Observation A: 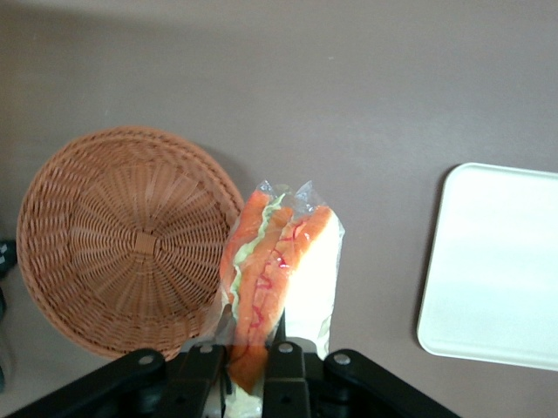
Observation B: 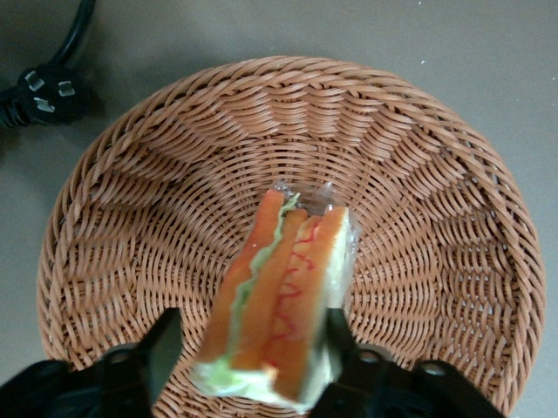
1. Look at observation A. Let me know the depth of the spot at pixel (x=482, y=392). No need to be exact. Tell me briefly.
The camera is 48 centimetres from the spot at pixel (x=482, y=392).
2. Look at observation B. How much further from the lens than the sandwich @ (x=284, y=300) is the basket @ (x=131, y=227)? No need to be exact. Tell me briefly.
Roughly 8 centimetres farther from the camera.
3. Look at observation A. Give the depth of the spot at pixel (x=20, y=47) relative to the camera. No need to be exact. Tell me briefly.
Around 43 centimetres.
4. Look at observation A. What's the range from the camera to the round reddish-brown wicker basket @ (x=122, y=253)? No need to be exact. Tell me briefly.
Depth: 45 centimetres.
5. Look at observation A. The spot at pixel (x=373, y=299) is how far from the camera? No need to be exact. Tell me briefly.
The camera is 47 centimetres from the spot at pixel (x=373, y=299).
